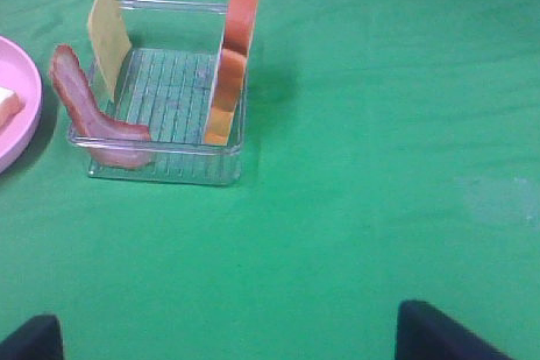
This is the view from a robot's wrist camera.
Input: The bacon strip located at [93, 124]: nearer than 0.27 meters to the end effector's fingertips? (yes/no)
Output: no
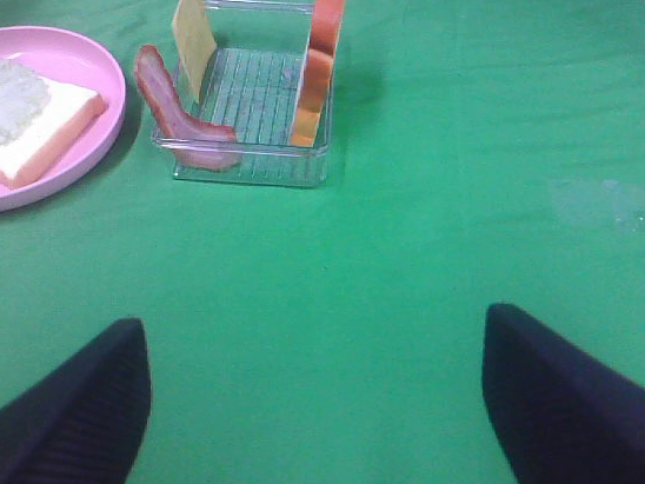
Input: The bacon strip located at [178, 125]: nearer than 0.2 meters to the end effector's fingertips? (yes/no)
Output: no
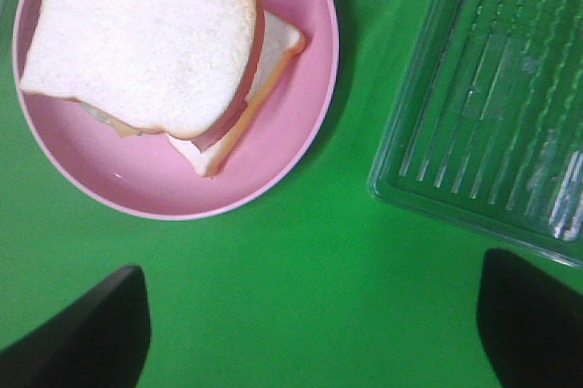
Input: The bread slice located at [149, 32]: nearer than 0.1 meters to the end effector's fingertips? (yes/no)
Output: no
